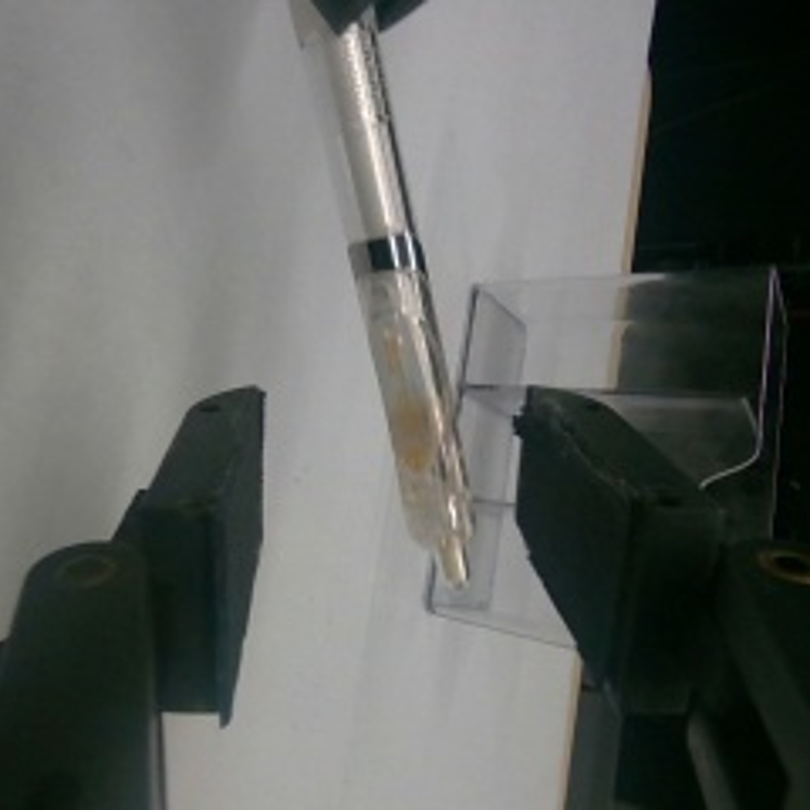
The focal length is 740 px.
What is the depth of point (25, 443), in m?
0.134
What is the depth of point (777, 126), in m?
1.395
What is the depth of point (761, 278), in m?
0.224
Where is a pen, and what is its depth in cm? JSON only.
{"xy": [383, 248], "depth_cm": 11.0}
